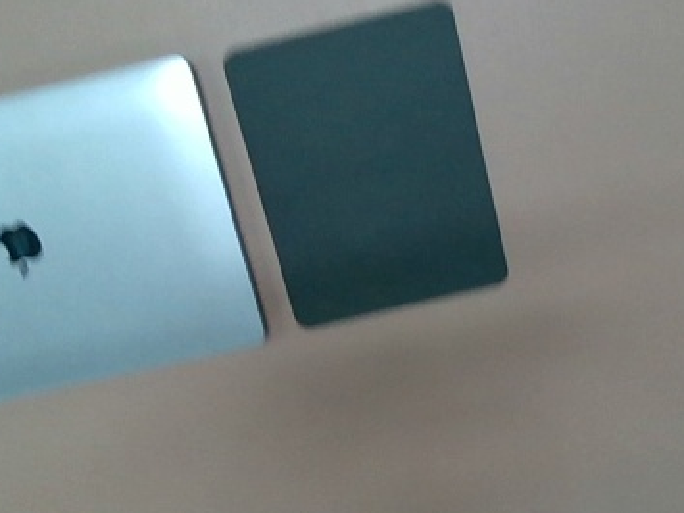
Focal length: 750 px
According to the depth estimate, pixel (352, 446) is 59 cm from the camera.
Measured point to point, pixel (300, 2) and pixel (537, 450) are 38 cm apart.
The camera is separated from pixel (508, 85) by 52 cm.
